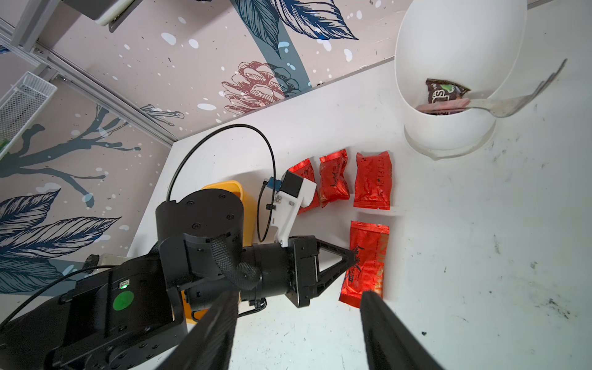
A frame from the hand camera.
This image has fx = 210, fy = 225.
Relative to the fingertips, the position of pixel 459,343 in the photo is lower.
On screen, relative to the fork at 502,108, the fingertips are lower.
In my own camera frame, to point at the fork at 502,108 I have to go up.
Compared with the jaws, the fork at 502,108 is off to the right.
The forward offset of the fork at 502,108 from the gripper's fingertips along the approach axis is 139 mm.
